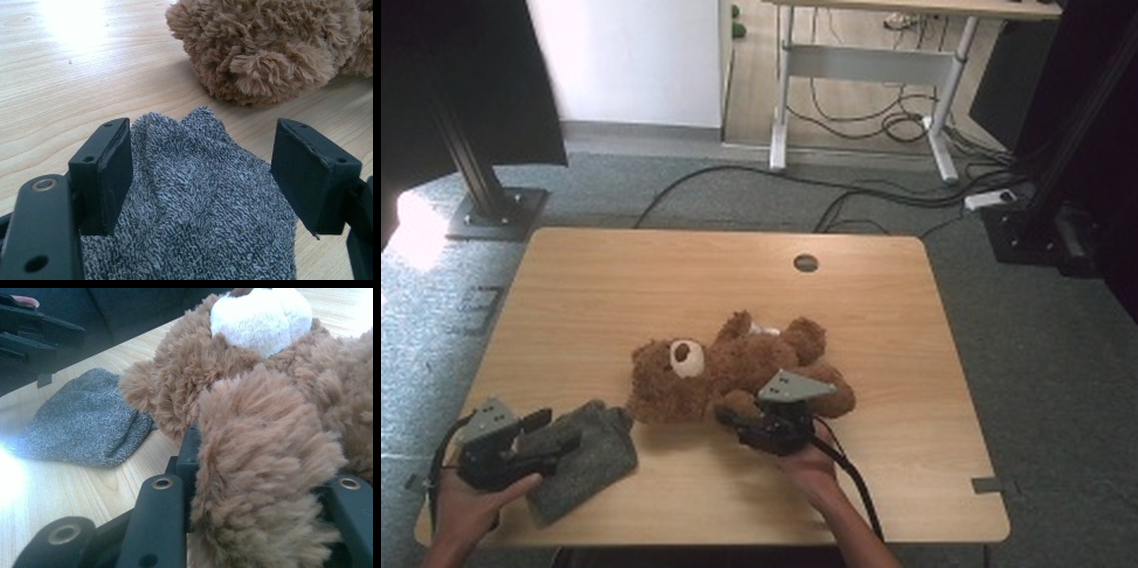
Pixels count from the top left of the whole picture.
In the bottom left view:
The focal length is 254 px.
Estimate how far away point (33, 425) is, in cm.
26.6
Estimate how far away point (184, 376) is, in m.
0.132
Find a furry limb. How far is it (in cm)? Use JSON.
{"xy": [258, 480], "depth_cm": 7.1}
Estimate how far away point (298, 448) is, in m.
0.076
